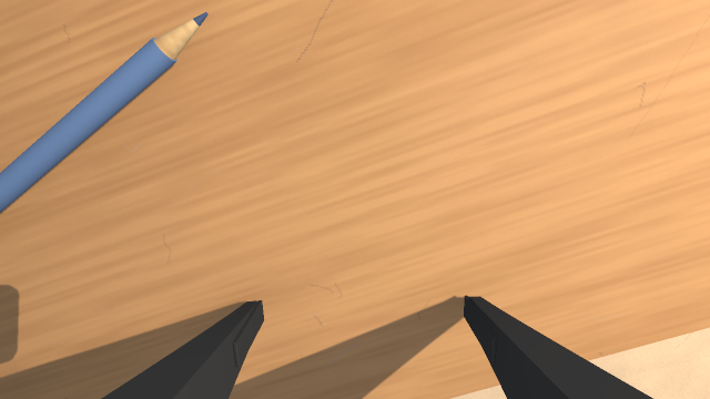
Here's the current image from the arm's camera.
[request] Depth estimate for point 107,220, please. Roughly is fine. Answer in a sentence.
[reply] The camera sees point 107,220 at a depth of 11 cm.
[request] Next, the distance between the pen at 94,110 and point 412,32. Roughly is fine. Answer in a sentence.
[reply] From the pen at 94,110 to point 412,32 it is 11 cm.
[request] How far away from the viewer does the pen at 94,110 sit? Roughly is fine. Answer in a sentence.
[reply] The camera sees the pen at 94,110 at a depth of 10 cm.
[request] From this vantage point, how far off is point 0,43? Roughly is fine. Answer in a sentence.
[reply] In this image, the depth of point 0,43 is roughly 10 cm.
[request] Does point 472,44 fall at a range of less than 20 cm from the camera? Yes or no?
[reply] Yes
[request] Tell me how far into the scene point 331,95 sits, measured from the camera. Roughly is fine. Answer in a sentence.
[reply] Measured from the camera, point 331,95 is 10 cm away.
